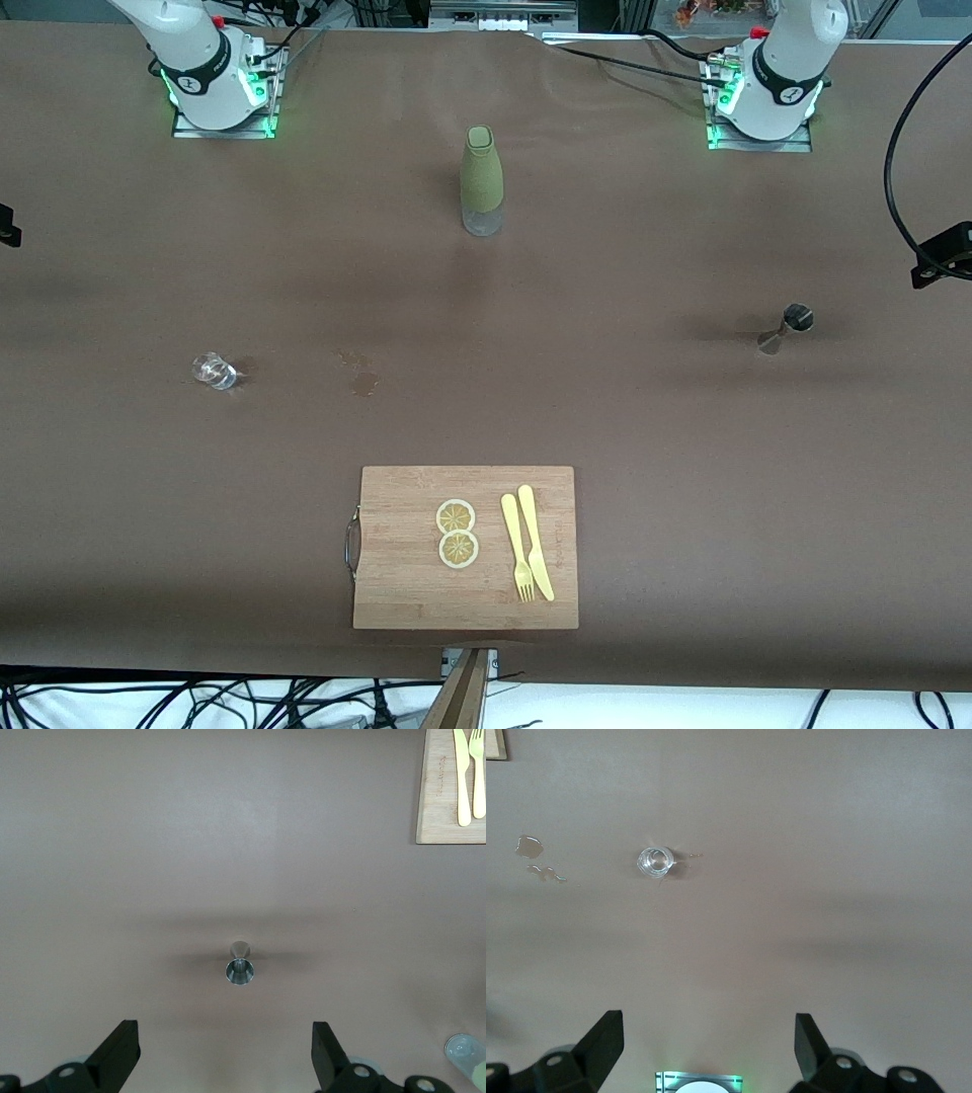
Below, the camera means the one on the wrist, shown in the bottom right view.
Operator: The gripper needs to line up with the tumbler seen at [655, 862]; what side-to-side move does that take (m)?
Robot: 0.121 meters left.
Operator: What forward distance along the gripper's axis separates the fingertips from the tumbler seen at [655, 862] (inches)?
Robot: 14.7 inches.
